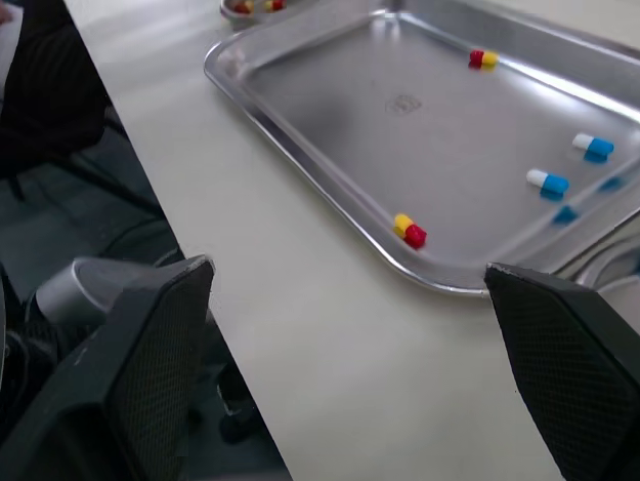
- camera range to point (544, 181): 0.211 m
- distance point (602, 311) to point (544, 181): 0.164 m
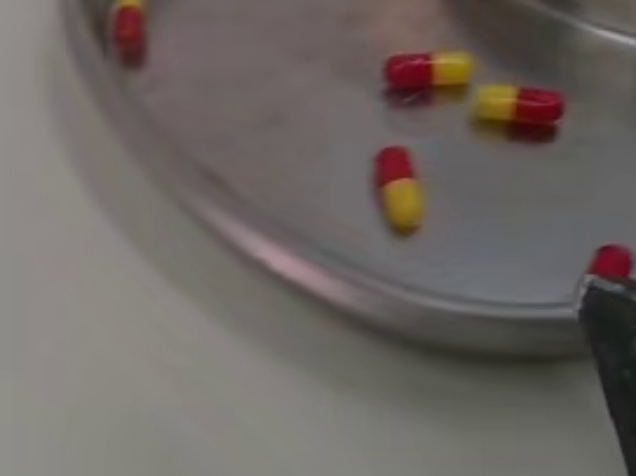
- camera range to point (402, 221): 0.194 m
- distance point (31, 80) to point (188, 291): 0.079 m
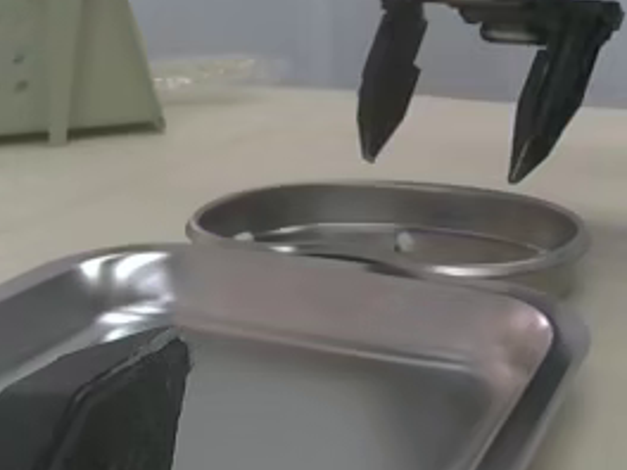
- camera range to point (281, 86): 0.861 m
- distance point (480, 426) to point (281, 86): 0.625 m
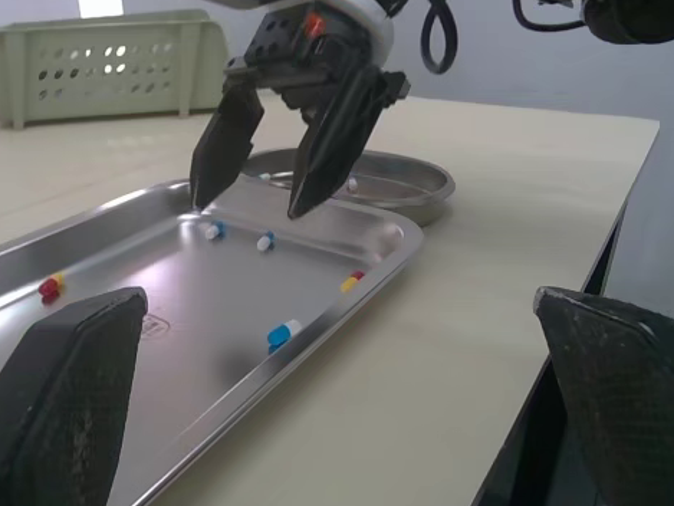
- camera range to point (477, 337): 0.271 m
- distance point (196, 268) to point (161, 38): 0.436 m
